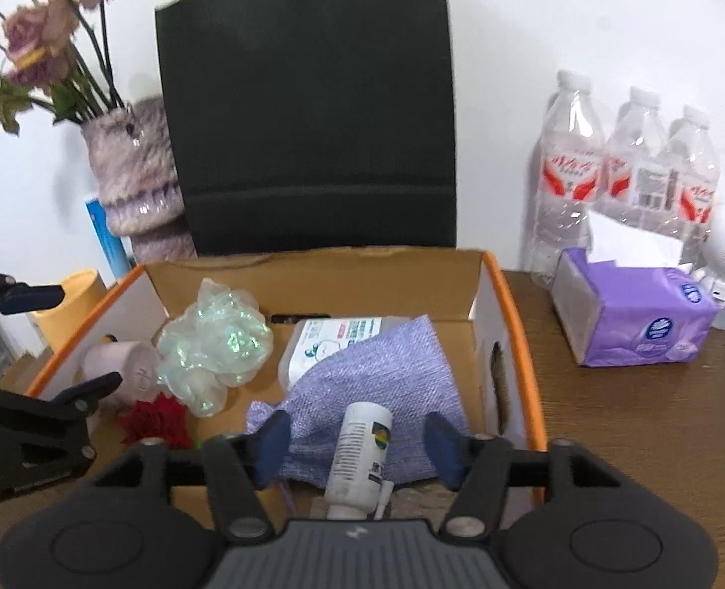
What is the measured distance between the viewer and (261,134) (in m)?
0.276

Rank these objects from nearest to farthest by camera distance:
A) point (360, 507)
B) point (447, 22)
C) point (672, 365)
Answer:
1. point (360, 507)
2. point (447, 22)
3. point (672, 365)

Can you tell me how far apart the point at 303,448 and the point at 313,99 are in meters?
0.244

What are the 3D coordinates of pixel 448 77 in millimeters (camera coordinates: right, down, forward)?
(59, -150, 218)

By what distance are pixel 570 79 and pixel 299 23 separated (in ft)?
0.764

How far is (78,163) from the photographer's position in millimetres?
482

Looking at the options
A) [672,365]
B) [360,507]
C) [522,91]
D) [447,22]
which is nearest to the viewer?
[360,507]

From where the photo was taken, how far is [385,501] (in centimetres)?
17.7

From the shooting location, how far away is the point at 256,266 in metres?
0.319

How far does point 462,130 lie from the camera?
1.142 feet

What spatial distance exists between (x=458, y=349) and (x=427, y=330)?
82 mm

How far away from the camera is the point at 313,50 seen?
0.754ft

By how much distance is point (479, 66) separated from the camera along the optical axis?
0.305 meters

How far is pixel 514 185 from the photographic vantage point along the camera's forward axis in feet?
1.198

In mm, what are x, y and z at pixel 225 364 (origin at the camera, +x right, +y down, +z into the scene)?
(-95, 47, 241)

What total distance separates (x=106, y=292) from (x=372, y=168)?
317mm

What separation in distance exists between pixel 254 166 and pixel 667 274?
0.367 meters

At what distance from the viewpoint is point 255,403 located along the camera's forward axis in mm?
234

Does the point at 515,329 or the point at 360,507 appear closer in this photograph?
the point at 360,507

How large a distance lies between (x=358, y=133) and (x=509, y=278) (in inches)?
9.22

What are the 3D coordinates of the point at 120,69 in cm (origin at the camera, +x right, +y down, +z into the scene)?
(-33.9, -33.3, 36.9)

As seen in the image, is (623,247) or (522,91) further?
(522,91)

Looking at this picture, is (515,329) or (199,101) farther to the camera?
(199,101)
